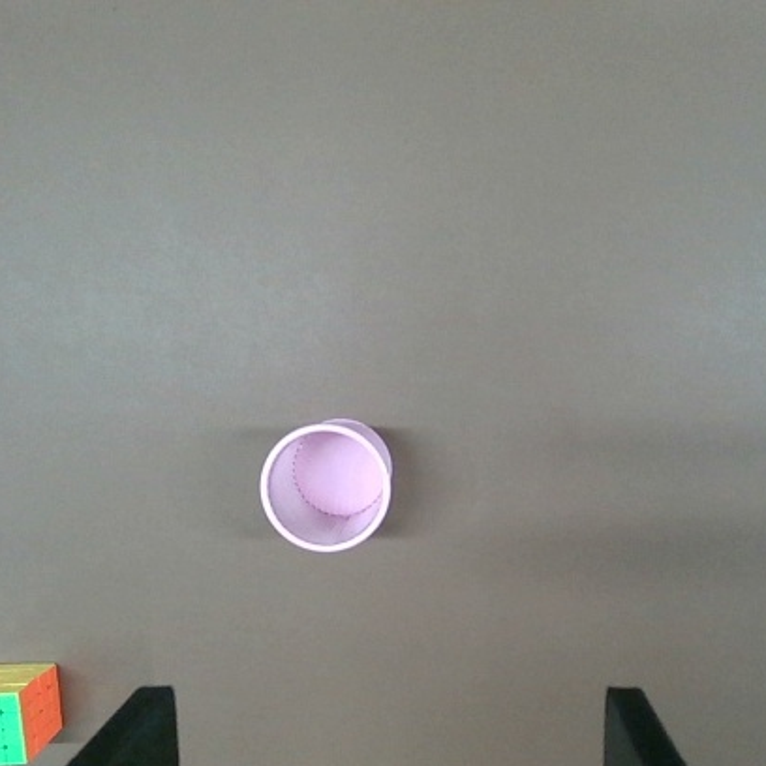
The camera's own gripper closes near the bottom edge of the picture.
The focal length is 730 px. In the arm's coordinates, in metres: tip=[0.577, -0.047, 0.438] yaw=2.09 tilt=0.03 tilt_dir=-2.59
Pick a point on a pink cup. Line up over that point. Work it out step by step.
Pink cup: pixel (325, 487)
Where the gripper would land: (426, 504)
Gap right in the image ≈ -0.081 m
Gap up in the image ≈ 0.017 m
Image right, in the arm's axes = (cos(yaw), sin(yaw)) = (cos(2.09), sin(2.09)) = (-0.496, 0.868)
Image up, in the arm's axes = (-sin(yaw), cos(yaw)) = (-0.868, -0.496)
Move = gap right × image right + gap up × image up = -0.081 × (-0.496, 0.868) + 0.017 × (-0.868, -0.496) = (0.025, -0.079) m
New position = tip + move = (0.577, -0.047) + (0.025, -0.079) = (0.602, -0.126) m
Distance to move = √(0.025² + (-0.079)²) = 0.083 m
Lined up already (within 0.02 m)? 0.083 ≥ 0.02, so no
